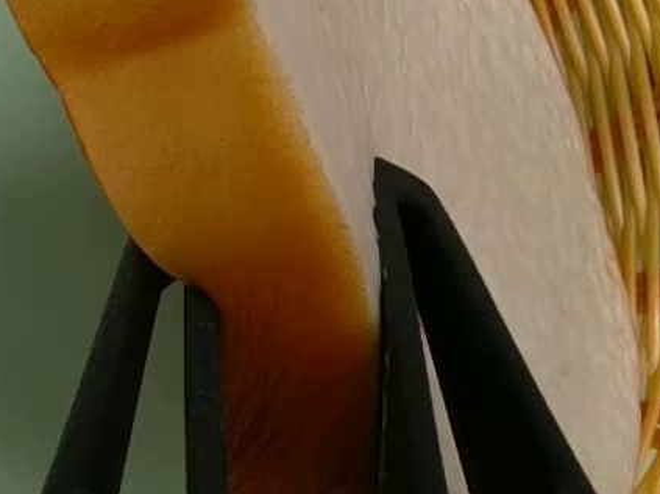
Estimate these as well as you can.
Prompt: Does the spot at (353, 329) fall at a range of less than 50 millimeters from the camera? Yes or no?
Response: no

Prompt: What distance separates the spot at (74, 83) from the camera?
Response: I'd estimate 10 centimeters.

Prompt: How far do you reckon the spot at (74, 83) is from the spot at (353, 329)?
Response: Looks like 4 centimeters.

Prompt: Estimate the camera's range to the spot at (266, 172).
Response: Approximately 11 centimeters.

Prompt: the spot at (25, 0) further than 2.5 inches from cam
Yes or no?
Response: yes

